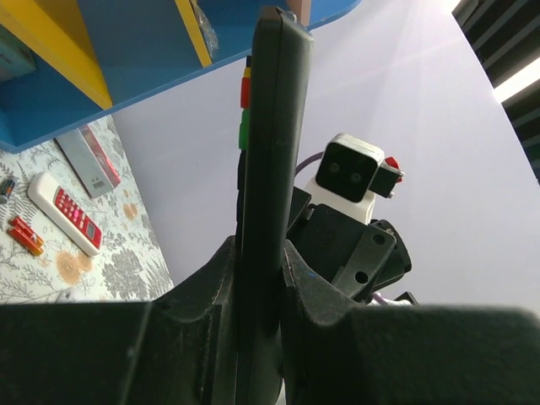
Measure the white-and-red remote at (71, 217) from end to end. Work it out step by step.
True size ≈ 13.1 cm
Opposite edges: (32, 178), (100, 246)
Apparent size = sqrt((100 - 32)^2 + (246 - 178)^2) = 96 px
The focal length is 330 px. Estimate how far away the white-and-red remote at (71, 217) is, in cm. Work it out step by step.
Distance = focal length * true size / apparent size = 330 * 13.1 / 96 = 45.0 cm
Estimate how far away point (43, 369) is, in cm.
3.0
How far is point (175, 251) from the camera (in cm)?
84.5
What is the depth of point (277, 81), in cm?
7.7
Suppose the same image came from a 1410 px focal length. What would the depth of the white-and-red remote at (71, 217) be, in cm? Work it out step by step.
Distance = focal length * true size / apparent size = 1410 * 13.1 / 96 = 192.4 cm
